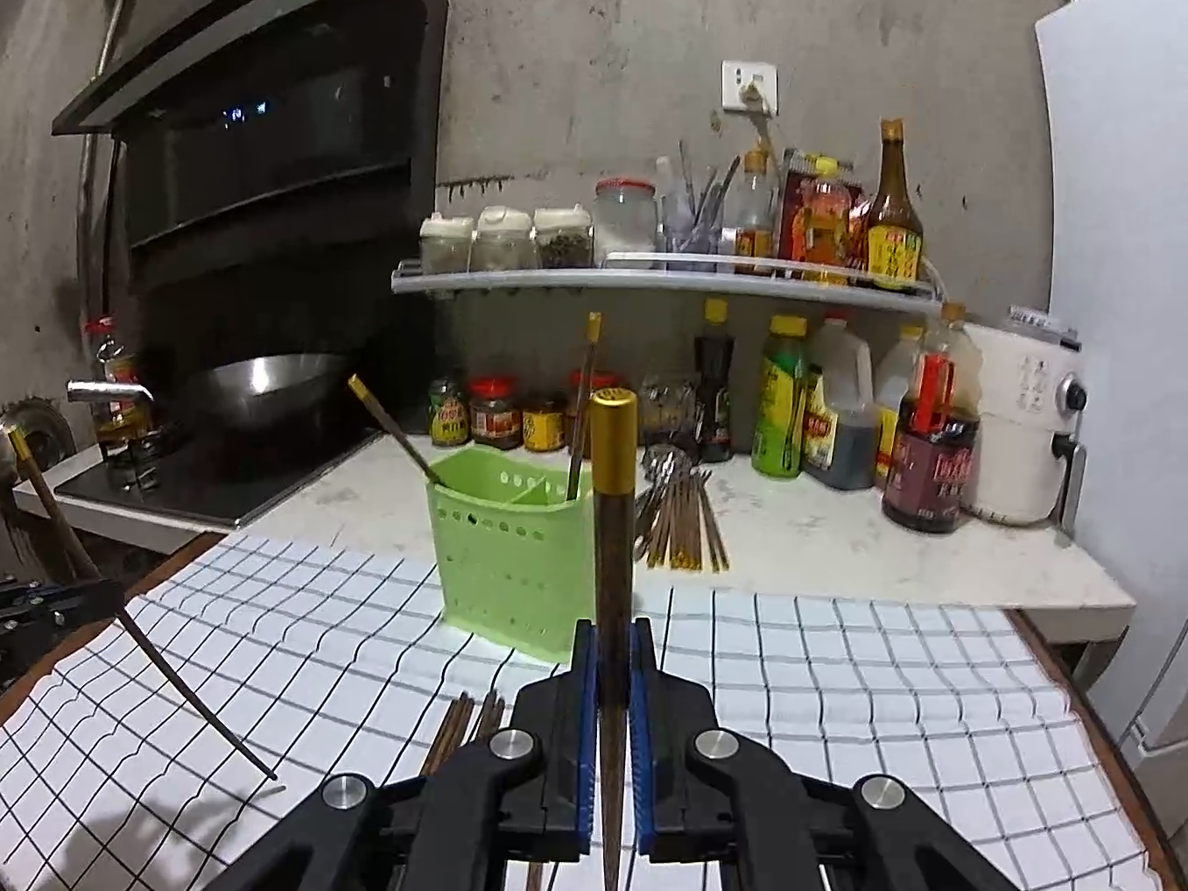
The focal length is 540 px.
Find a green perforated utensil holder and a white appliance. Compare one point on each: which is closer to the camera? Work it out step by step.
Green perforated utensil holder: pixel (513, 548), depth ≈ 38.1 cm
White appliance: pixel (1033, 393), depth ≈ 54.5 cm
Depths: 38.1 < 54.5
Closer: green perforated utensil holder
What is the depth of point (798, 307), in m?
0.74
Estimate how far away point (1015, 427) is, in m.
0.57
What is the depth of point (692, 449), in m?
0.81
